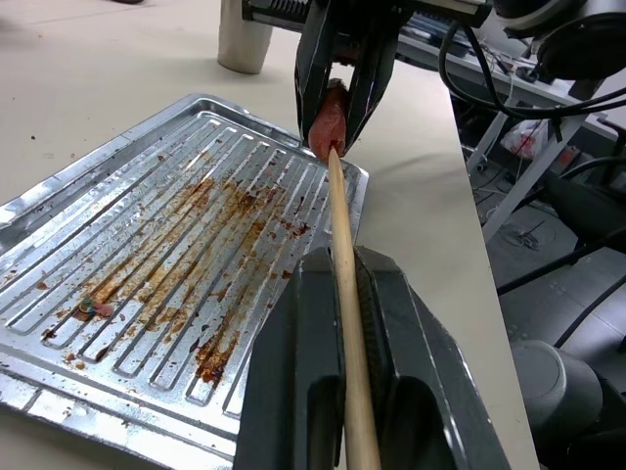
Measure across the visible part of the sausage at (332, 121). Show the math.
Actual size: about 1.4 cm
Edges: (315, 119), (346, 123)
Size in pixels = sqrt((346 - 315)^2 + (123 - 119)^2) = 31 px
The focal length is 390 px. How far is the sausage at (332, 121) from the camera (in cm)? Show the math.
Depth = focal length * actual size / size in pixels = 390 * 1.4 / 31 = 17.6 cm
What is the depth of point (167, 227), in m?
0.19
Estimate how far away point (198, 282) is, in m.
0.17
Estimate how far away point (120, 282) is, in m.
0.16
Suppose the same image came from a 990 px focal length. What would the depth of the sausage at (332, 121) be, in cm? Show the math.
Depth = focal length * actual size / size in pixels = 990 * 1.4 / 31 = 44.7 cm
